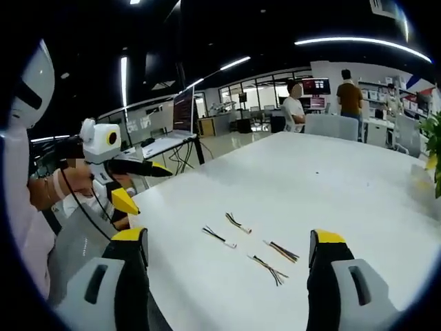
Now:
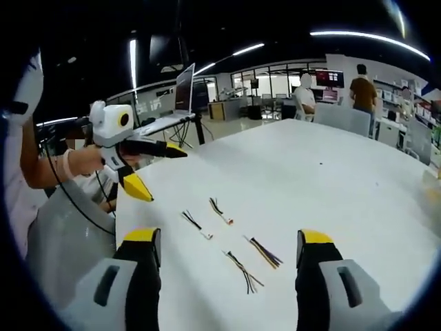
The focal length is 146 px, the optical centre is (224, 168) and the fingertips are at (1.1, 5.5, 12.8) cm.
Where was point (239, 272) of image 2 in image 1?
[266, 270]
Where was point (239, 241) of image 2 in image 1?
[260, 245]
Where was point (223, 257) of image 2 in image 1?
[249, 260]
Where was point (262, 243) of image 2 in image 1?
[279, 245]
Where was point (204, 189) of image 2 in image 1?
[217, 205]
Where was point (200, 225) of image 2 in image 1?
[223, 237]
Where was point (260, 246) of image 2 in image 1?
[279, 247]
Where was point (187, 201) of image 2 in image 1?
[205, 217]
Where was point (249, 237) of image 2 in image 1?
[268, 241]
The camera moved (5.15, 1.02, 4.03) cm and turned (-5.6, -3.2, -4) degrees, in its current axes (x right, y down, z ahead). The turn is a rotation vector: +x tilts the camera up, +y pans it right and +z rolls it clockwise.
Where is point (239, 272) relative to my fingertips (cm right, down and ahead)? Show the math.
In image 1: (266, 270)
Lens distortion: too large to triangulate
Estimated depth: about 17.5 cm
Right of the camera: about 2.2 cm
Down from the camera: about 15.2 cm
Offset = (right, down, depth) - fingertips = (2.2, 15.2, 17.5) - (1.1, 5.5, 12.8) = (1.1, 9.7, 4.7) cm
Between the fingers? no
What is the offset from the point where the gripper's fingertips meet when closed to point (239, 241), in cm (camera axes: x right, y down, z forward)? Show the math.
In image 1: (260, 245)
Lens distortion: too large to triangulate
Estimated depth: about 22.7 cm
Right of the camera: about 2.5 cm
Down from the camera: about 12.4 cm
Offset = (right, down, depth) - fingertips = (2.5, 12.4, 22.7) - (1.1, 5.5, 12.8) = (1.4, 6.9, 9.9) cm
Between the fingers? no
